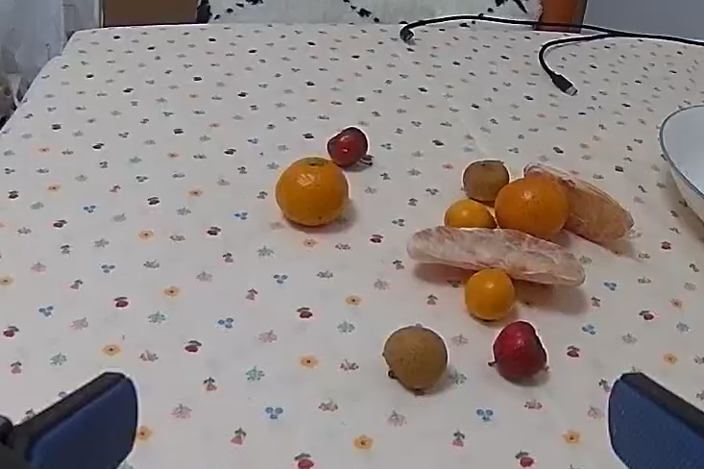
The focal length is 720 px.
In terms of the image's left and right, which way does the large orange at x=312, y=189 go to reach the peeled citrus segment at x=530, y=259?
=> Right.
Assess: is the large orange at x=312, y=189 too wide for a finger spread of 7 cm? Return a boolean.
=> False
